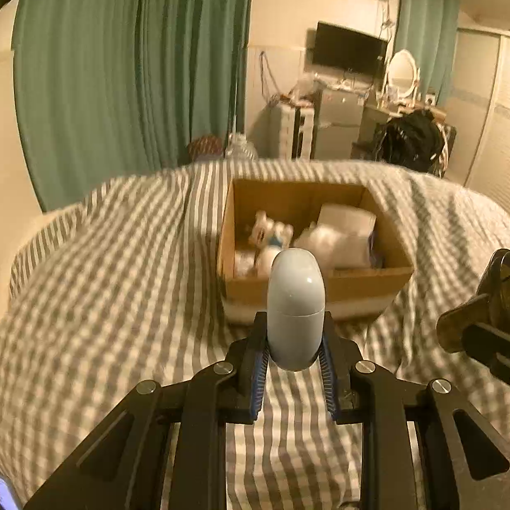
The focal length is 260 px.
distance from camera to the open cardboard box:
272 millimetres
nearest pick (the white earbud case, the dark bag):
the white earbud case
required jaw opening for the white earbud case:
22 millimetres
